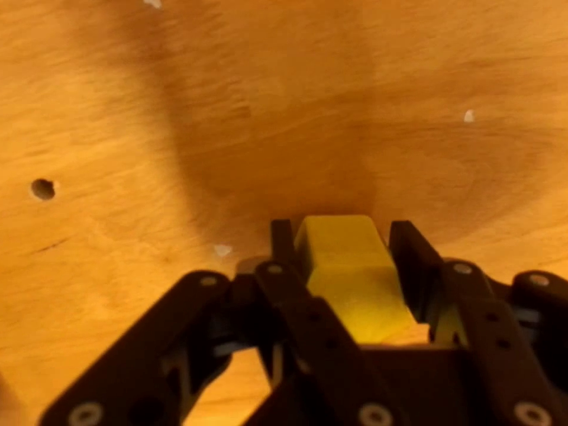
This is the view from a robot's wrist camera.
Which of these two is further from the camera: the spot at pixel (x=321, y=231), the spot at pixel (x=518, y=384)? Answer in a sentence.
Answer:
Ranking the spot at pixel (x=321, y=231) and the spot at pixel (x=518, y=384) by depth, the farther comes out as the spot at pixel (x=321, y=231).
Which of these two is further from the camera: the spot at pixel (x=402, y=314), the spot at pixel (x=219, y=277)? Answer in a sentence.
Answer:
Ranking the spot at pixel (x=402, y=314) and the spot at pixel (x=219, y=277) by depth, the farther comes out as the spot at pixel (x=402, y=314).
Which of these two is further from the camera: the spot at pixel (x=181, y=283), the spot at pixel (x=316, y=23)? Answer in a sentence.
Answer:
Ranking the spot at pixel (x=181, y=283) and the spot at pixel (x=316, y=23) by depth, the farther comes out as the spot at pixel (x=316, y=23).
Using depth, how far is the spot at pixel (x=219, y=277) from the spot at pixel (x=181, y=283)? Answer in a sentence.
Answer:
A straight line from the spot at pixel (x=219, y=277) to the spot at pixel (x=181, y=283) would be 1.0 cm long.
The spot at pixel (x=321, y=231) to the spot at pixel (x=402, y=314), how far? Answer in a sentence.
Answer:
The spot at pixel (x=321, y=231) and the spot at pixel (x=402, y=314) are 4.0 cm apart.
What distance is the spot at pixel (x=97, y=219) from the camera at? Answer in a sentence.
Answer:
The depth at the spot at pixel (x=97, y=219) is 17.6 cm.
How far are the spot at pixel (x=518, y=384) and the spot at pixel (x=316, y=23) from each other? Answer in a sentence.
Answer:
The distance separating the spot at pixel (x=518, y=384) and the spot at pixel (x=316, y=23) is roughly 12.2 cm.
